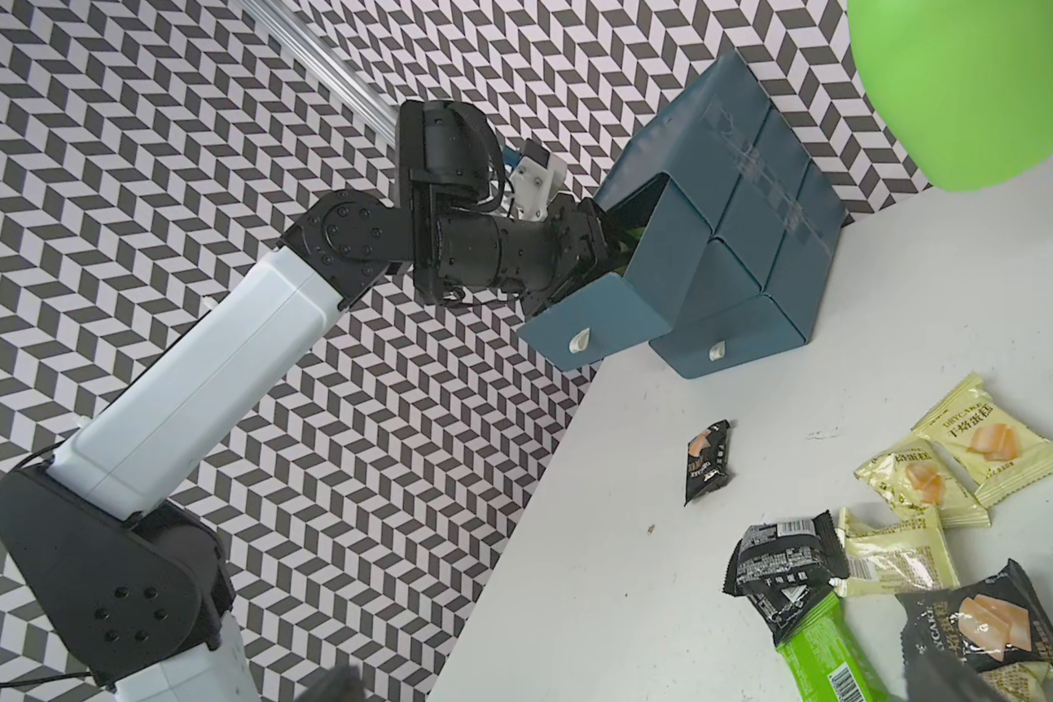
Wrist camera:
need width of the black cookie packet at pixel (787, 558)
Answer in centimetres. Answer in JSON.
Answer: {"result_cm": 7.8}
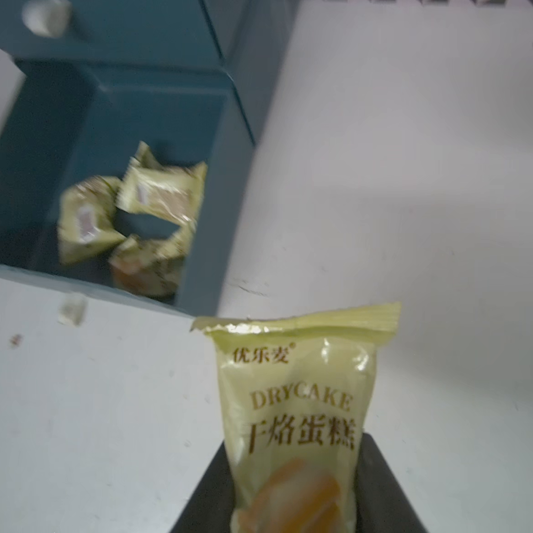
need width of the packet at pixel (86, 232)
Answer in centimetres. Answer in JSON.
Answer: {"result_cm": 4.2}
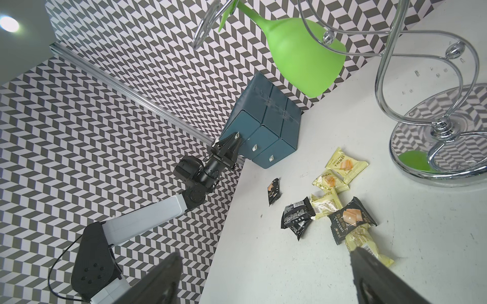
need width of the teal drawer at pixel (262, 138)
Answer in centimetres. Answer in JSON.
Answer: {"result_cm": 6.8}
